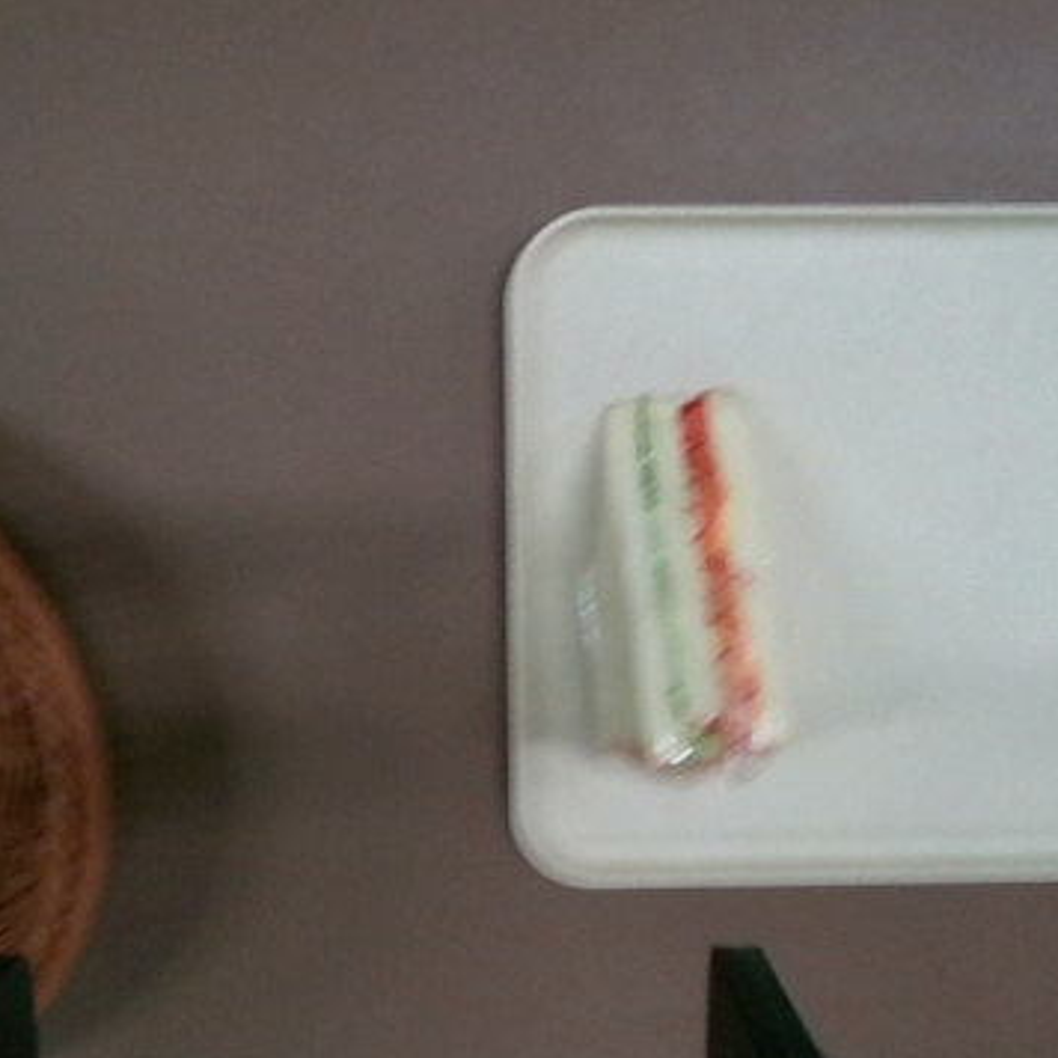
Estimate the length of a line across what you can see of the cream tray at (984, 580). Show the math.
Real size ≈ 27.2 cm
Endpoints: (982, 209), (987, 881)
Apparent size = √((987 - 982)² + (881 - 209)²) = 672 px
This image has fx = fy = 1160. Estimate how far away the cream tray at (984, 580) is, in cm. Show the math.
Depth = focal length · real size / apparent size = 1160 · 27.2 / 672 = 47.0 cm
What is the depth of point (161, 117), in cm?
42.1
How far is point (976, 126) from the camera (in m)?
0.422
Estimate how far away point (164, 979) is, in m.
0.495
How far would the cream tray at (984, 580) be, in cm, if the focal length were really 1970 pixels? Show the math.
Depth = focal length · real size / apparent size = 1970 · 27.2 / 672 = 79.7 cm
